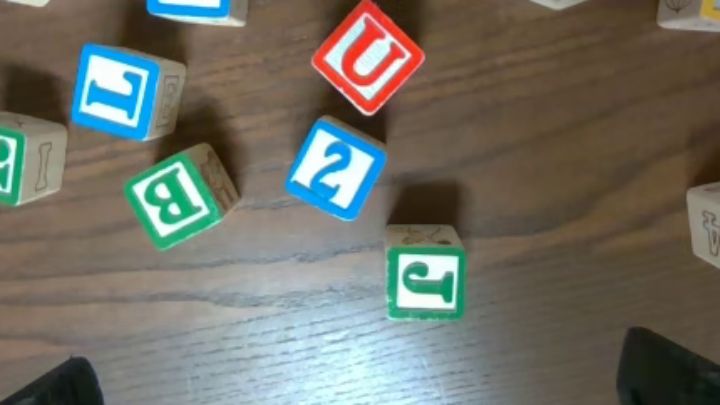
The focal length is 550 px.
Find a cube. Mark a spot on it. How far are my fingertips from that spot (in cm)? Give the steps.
Where the fingertips would meet: pixel (340, 391), depth ≈ 9.5 cm
Cube: pixel (129, 84), depth ≈ 20.0 cm
Forward = object depth − fingertip depth = 20.0 − 9.5 = 10.5 cm
Right of the fingertips ≈ -7.8 cm
Down from the fingertips ≈ -7.4 cm
Straight-line distance = √(forward² + right² + down²) = √(10.5² + (-7.8)² + (-7.4)²) = 15.0 cm
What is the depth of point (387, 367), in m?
0.251
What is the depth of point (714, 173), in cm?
22.5
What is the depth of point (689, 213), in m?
0.227
